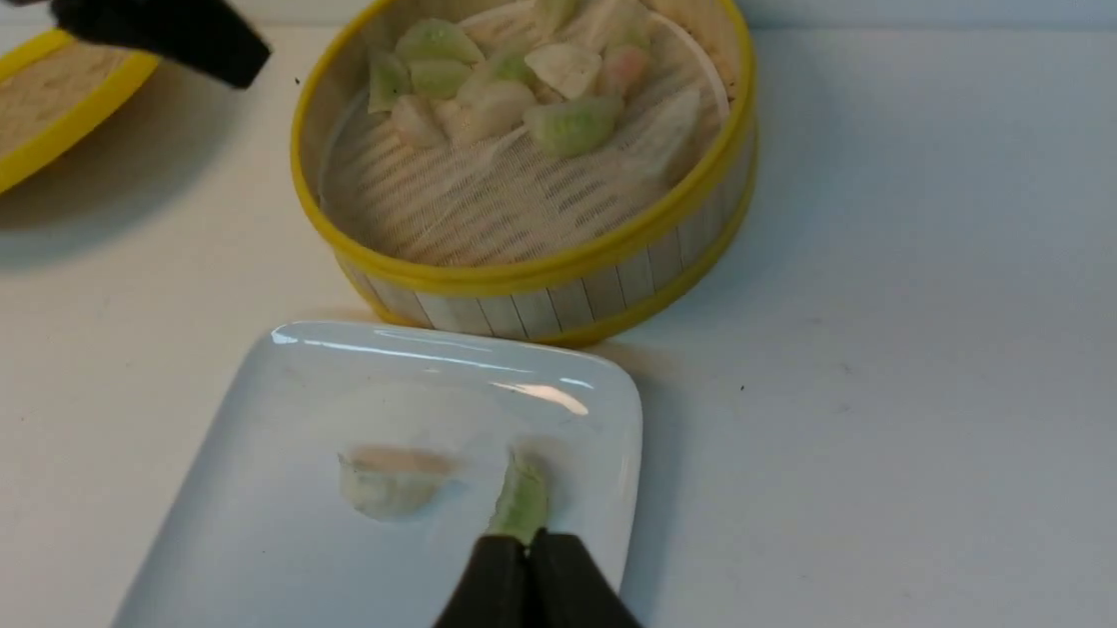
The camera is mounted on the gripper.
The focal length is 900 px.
Question: real length of the pale pleated crescent dumpling at pixel (572, 127)?
Answer: 5.0 centimetres

Question: I'd like to know the width of the pale pleated crescent dumpling at pixel (572, 127).
Answer: 3.0 centimetres

Question: Give the 3D distance separating the basket at pixel (563, 297) and the pale pleated crescent dumpling at pixel (572, 127).
Answer: 11.6 centimetres

